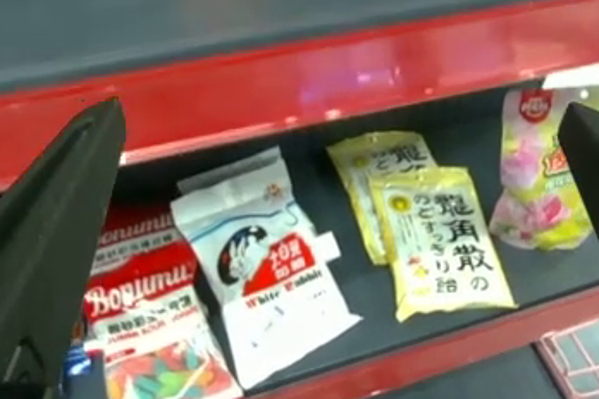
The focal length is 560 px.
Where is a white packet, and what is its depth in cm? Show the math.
Location: (245, 227)
Opposite edges: (234, 179), (304, 355)
Size in the image = √((304 - 234)² + (355 - 179)²) = 189 px
Real size ≈ 21.1 cm
Distance = focal length × real size / size in the image = 560 × 21.1 / 189 = 62.5 cm
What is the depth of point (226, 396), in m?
0.558
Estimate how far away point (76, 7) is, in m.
0.283
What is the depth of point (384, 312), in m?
0.619
